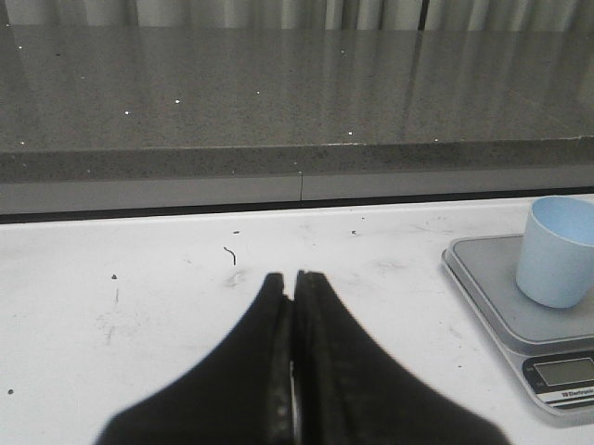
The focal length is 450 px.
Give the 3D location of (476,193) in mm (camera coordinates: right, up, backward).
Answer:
(252, 12, -645)

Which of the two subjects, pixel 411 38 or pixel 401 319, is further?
pixel 411 38

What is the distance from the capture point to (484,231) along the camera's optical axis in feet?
1.909

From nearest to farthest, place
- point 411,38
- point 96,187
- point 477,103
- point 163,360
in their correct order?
point 163,360 < point 96,187 < point 477,103 < point 411,38

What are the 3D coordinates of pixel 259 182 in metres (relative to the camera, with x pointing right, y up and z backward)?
(-0.049, 0.025, -0.579)

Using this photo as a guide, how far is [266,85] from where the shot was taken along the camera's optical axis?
73.4 cm

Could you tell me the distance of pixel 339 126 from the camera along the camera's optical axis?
1.994 ft

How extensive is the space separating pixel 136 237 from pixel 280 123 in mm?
233

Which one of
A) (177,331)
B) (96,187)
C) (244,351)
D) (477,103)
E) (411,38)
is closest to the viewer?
(244,351)

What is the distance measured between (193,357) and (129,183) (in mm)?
245

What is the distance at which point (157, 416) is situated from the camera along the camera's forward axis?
5.8cm

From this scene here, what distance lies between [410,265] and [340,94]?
0.317 m

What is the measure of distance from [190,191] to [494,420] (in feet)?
1.322

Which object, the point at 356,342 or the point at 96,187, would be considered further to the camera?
the point at 96,187

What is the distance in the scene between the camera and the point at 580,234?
41.0 cm

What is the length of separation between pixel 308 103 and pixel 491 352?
0.415m

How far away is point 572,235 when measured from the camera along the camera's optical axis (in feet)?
1.360

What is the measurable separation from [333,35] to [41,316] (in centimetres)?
84.4

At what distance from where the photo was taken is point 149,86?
2.307ft

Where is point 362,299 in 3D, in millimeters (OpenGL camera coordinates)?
(67, -101, -470)

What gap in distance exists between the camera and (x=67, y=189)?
546 mm

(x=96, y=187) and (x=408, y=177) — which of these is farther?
(x=408, y=177)

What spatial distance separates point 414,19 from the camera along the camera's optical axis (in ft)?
3.682
